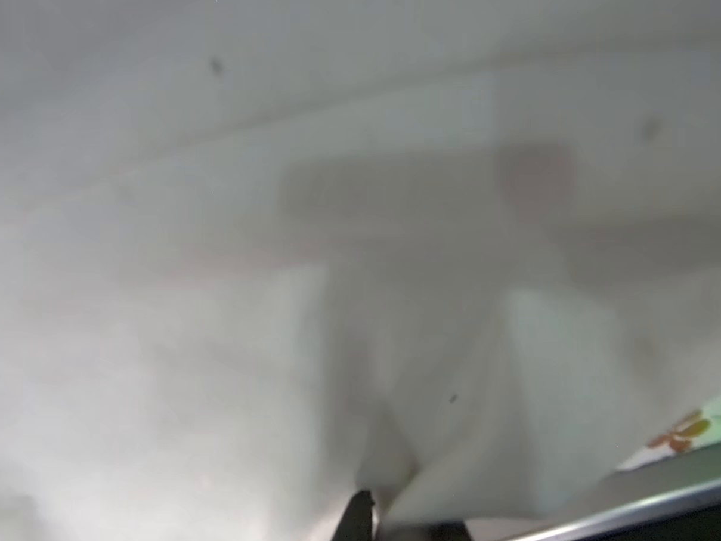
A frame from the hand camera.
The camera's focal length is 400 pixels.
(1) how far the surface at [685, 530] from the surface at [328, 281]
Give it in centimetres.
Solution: My estimate is 11.9 centimetres.
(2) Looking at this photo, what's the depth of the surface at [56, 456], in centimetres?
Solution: Looks like 9.5 centimetres.
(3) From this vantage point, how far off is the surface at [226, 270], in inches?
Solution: About 2.8 inches from the camera.
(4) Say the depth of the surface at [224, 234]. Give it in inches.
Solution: It's 2.7 inches away.
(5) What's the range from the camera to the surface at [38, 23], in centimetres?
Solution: Estimated at 5.7 centimetres.
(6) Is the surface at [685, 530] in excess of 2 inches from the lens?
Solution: yes
